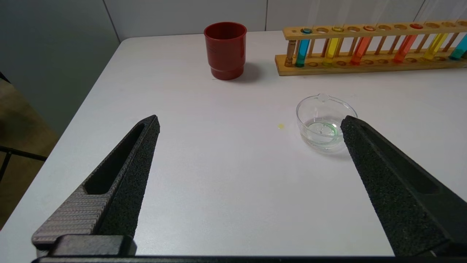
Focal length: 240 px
**the opaque red cup at (226, 33) how wide
Use meters.**
The span of the opaque red cup at (226, 33) from edge to edge is 0.073m.

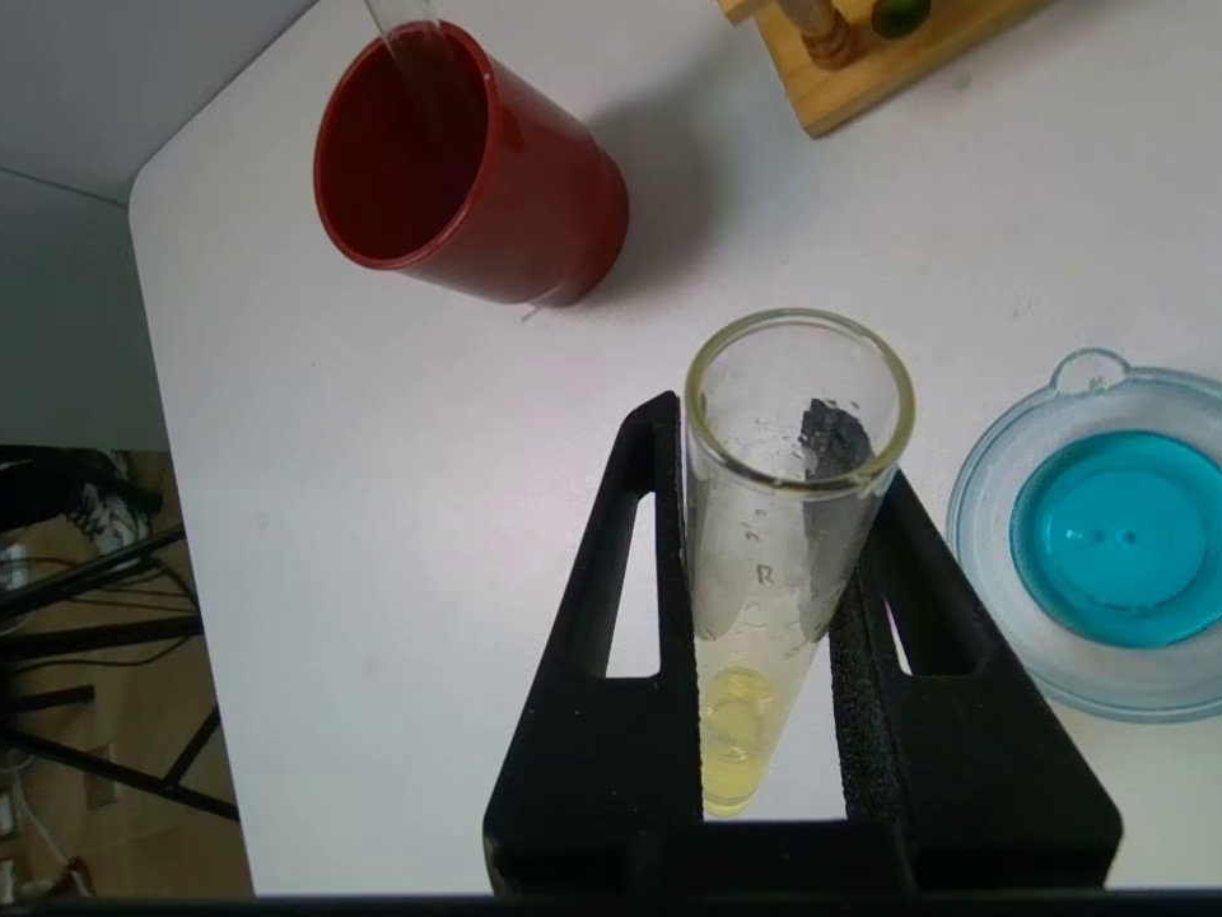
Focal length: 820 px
**the dark red cup at (480, 208) how wide
Use meters.**
The span of the dark red cup at (480, 208) from edge to edge is 0.076m.

